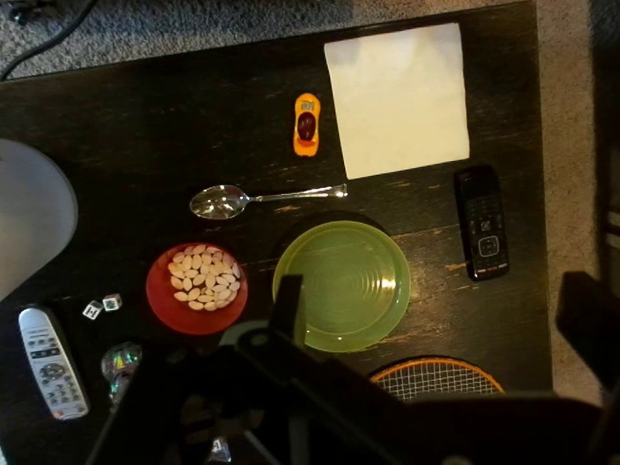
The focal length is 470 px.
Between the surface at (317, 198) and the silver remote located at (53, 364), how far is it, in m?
Roughly 0.407 metres.
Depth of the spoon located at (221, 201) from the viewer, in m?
Roughly 0.589 metres.
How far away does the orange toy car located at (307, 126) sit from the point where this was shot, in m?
Roughly 0.575 metres.
